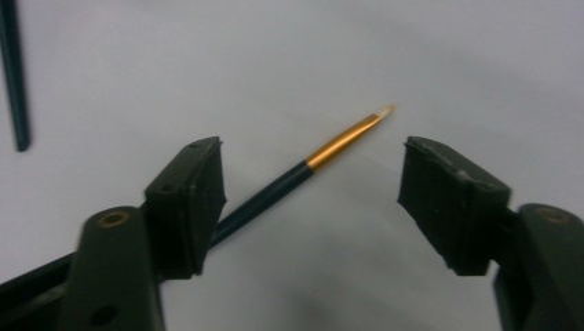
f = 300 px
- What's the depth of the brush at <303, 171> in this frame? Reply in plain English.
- Roughly 12.9cm.
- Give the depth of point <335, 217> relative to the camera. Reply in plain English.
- Roughly 13.1cm.
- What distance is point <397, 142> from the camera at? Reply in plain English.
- Somewhere near 13.2cm.
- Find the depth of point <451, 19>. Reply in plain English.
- Roughly 13.4cm.
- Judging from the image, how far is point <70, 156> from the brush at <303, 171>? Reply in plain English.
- 10.7cm
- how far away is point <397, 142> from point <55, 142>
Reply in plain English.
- It comes to 15.6cm.
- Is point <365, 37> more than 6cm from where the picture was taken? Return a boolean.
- True
